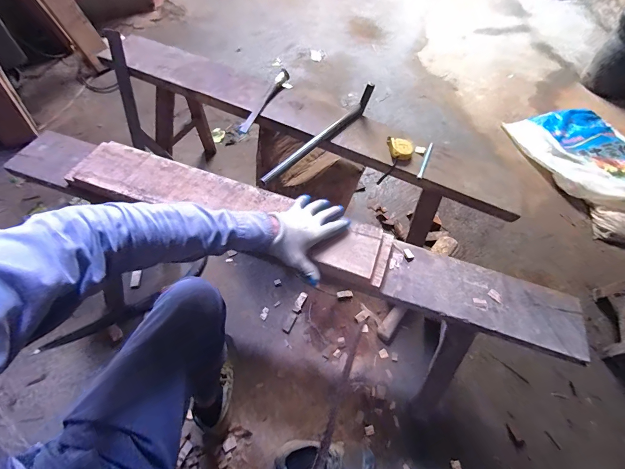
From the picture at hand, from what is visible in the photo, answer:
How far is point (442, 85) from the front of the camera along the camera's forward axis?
184.8 cm

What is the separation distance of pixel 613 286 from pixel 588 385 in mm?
373

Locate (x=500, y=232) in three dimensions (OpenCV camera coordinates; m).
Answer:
(0.774, -0.009, 1.317)

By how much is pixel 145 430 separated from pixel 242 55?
6.114 ft

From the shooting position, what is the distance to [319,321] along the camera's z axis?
103.8cm

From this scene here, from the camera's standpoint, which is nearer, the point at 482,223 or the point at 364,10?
the point at 482,223

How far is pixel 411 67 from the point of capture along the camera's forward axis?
76.43 inches

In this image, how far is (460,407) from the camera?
3.123ft

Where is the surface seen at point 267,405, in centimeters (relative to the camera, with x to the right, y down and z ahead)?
(-12.8, 48.2, 90.1)

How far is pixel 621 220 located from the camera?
4.153 ft

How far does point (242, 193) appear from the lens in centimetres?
66.2

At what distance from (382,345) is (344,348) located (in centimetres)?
12.3

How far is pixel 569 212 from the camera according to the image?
1362mm

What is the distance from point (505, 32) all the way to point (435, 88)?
3.069 ft

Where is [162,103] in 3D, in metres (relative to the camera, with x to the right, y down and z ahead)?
(-0.431, -0.376, 0.919)

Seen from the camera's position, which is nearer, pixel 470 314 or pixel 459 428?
pixel 470 314

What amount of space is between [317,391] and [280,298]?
0.306m

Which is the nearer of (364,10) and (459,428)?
(459,428)

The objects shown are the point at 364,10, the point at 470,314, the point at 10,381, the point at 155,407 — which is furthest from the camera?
the point at 364,10

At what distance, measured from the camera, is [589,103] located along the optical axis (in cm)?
174.4

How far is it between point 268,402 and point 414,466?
1.405 ft

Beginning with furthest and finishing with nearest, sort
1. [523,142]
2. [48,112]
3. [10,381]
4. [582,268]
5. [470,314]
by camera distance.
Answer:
1. [523,142]
2. [48,112]
3. [582,268]
4. [10,381]
5. [470,314]

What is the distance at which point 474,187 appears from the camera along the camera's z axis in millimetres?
792
